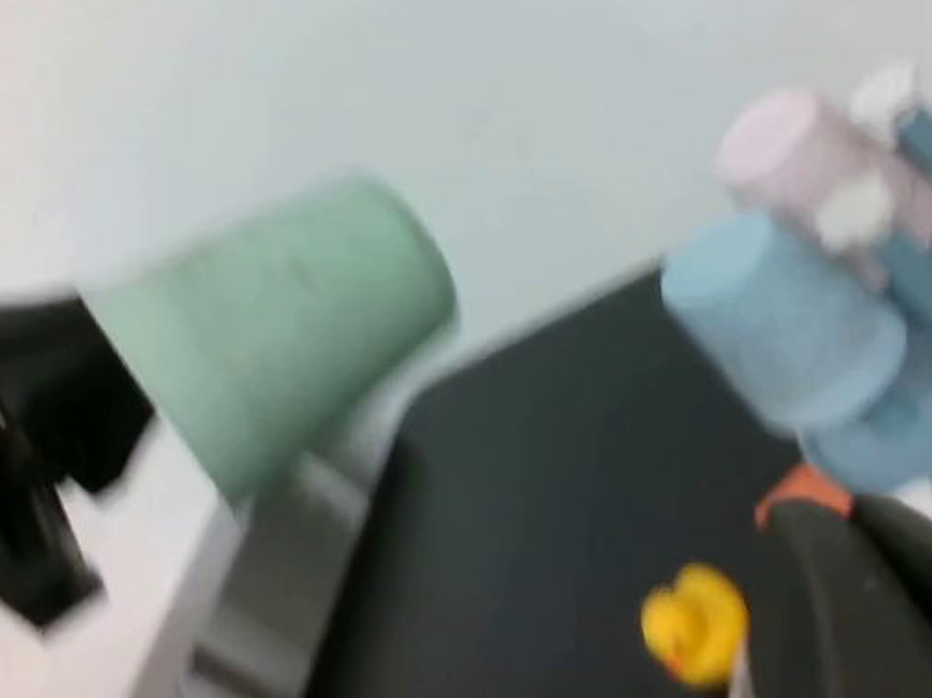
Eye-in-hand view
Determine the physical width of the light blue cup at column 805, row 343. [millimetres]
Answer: The real width of the light blue cup at column 805, row 343 is roughly 55 mm.
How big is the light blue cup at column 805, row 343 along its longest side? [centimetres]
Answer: From one end to the other, the light blue cup at column 805, row 343 is roughly 8.2 cm.
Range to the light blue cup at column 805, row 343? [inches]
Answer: From where the picture was taken, the light blue cup at column 805, row 343 is about 15.1 in away.
